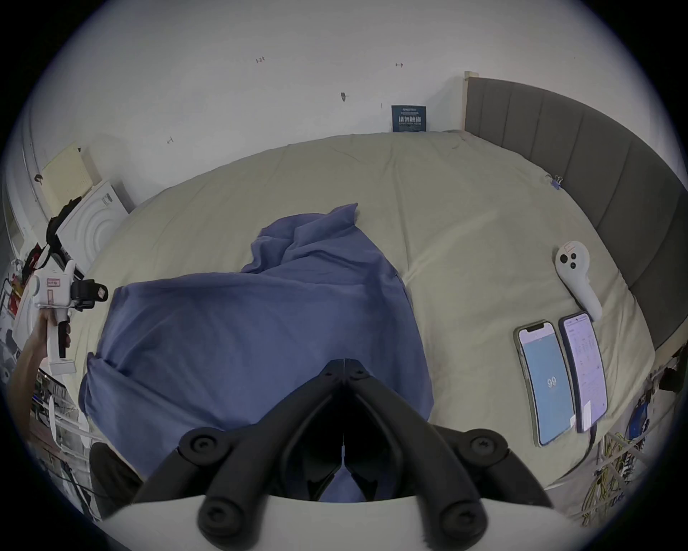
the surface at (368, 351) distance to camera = 18.9cm
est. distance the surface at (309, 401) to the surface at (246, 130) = 109.1cm
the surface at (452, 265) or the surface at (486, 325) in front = the surface at (486, 325)
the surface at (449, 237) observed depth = 27.5cm
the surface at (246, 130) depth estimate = 73.3cm
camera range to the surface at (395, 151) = 50.2cm
